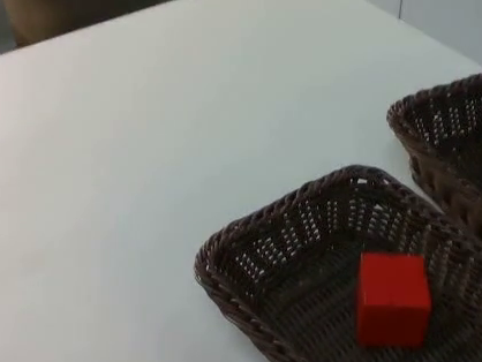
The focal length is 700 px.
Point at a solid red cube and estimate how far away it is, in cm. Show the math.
Pixel: (393, 295)
Endpoints: (392, 345), (396, 255)
Size in pixels = √((396 − 392)² + (345 − 255)²) = 90 px
True size ≈ 6.8 cm
Depth = focal length × true size / size in pixels = 700 × 6.8 / 90 = 52.9 cm
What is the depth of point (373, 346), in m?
0.533
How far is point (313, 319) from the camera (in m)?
0.550
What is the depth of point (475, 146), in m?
0.714
